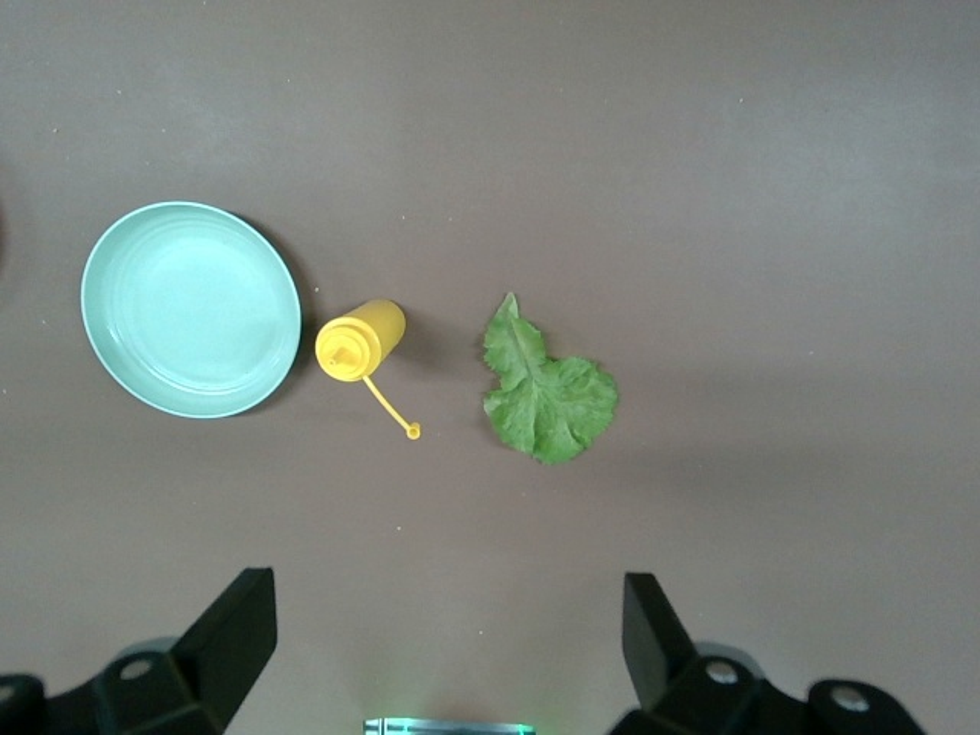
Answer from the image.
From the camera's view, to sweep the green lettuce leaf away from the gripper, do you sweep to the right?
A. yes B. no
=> A
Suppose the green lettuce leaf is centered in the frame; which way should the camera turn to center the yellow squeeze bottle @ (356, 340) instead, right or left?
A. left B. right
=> A
